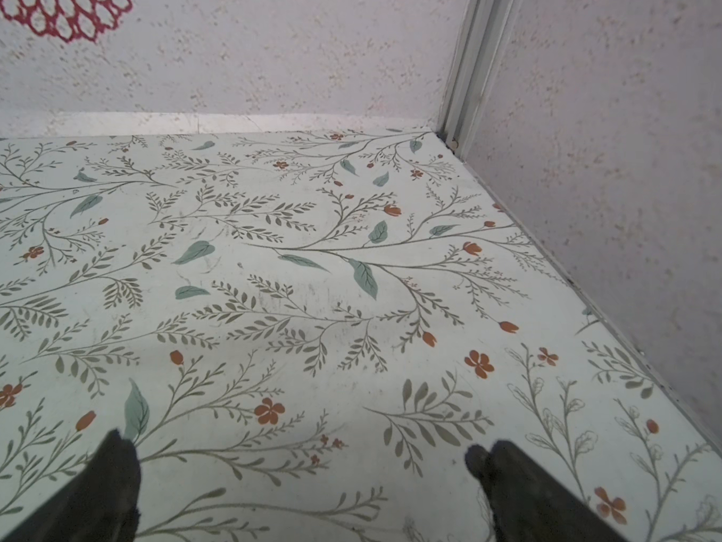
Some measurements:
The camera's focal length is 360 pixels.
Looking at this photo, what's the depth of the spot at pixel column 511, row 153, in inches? 17.3 inches.
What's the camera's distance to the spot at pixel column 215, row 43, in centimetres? 38.1 centimetres.
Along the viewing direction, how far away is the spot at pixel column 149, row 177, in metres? 0.318 metres.
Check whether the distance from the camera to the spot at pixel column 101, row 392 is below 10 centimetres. No.
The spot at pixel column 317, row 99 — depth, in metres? 0.453 metres.
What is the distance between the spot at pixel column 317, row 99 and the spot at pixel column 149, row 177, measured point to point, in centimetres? 23.5 centimetres.
